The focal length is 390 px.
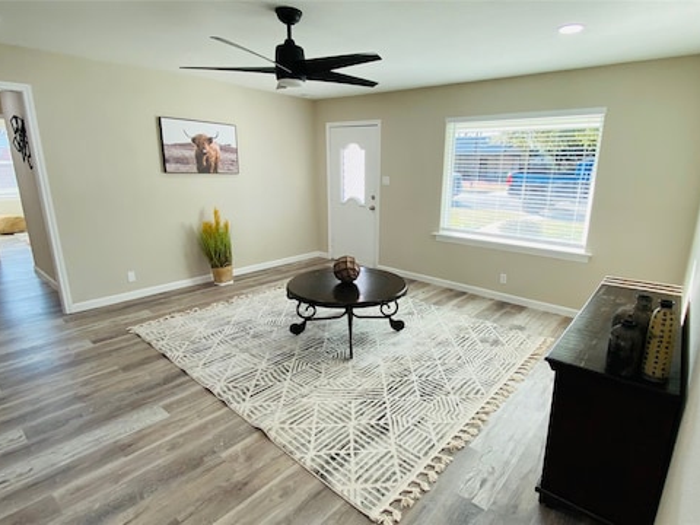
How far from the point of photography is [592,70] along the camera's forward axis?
322 centimetres

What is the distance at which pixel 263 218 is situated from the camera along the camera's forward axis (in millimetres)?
5538

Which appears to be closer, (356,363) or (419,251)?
(356,363)

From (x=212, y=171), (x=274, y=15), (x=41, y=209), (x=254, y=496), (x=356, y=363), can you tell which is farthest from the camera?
(x=212, y=171)

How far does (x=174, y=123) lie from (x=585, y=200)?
14.4 ft

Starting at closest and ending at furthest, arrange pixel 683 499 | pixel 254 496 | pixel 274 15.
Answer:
pixel 683 499, pixel 254 496, pixel 274 15

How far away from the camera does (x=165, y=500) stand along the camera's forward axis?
190 cm

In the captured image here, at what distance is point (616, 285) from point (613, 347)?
139cm

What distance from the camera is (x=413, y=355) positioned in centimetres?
309

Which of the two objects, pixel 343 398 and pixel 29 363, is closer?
pixel 343 398

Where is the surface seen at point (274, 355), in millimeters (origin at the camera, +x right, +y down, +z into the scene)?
(-574, 734, 3161)

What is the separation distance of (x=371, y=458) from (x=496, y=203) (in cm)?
308

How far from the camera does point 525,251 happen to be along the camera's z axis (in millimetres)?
3925

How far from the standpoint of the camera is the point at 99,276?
432 cm

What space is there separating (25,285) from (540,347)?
5.78m

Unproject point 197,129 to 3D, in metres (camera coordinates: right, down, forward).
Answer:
(-1.72, -1.54, 4.69)

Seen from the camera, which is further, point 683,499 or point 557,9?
point 557,9

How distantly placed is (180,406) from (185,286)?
2564 millimetres

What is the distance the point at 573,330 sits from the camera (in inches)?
70.1

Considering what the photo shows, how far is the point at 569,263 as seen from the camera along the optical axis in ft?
12.0

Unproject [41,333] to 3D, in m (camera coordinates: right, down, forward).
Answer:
(-2.67, 0.62, 3.72)

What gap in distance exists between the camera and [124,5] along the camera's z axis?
2.48 m

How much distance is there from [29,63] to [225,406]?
3.44 metres
